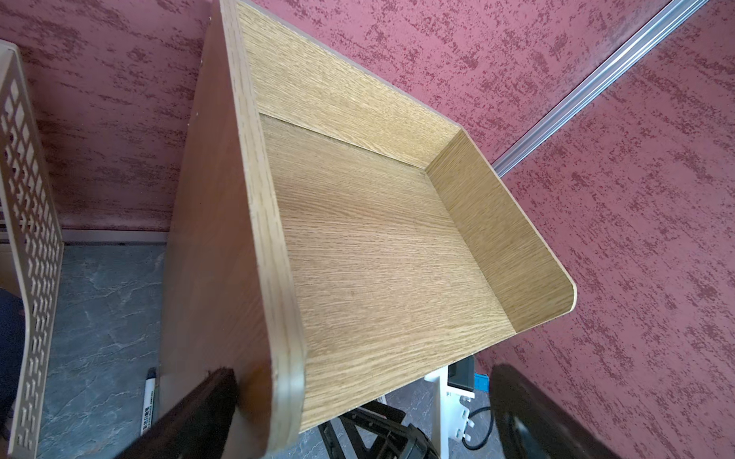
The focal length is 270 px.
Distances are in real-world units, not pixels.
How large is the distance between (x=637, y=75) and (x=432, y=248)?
636 millimetres

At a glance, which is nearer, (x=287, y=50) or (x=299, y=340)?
(x=299, y=340)

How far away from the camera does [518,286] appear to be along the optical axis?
31.4 centimetres

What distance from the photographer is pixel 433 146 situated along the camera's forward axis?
386 mm

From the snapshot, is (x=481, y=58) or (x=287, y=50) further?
(x=481, y=58)

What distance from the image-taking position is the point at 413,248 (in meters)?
0.284

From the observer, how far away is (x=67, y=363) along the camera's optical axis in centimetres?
31.5

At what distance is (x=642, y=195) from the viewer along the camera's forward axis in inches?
21.62

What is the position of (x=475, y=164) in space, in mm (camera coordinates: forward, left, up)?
(360, -145, 82)

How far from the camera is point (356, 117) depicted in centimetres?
30.2

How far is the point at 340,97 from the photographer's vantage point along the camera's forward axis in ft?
0.907

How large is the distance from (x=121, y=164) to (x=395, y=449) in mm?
452

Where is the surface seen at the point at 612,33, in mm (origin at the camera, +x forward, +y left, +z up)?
(511, -467, 350)

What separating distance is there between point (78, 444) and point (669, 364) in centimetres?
92.4

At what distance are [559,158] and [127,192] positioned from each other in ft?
2.881

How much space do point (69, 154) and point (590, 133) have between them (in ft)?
3.057

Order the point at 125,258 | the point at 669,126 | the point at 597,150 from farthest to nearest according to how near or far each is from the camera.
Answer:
the point at 597,150
the point at 669,126
the point at 125,258

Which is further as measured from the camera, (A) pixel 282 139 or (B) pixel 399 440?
(A) pixel 282 139

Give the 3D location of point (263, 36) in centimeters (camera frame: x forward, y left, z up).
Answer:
(20.9, 8.3, 14.3)

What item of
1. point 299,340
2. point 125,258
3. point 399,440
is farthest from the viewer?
point 125,258

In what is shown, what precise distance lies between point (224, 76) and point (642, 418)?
2.811ft

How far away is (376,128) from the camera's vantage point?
32.6 centimetres

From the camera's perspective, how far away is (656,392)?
0.526 m
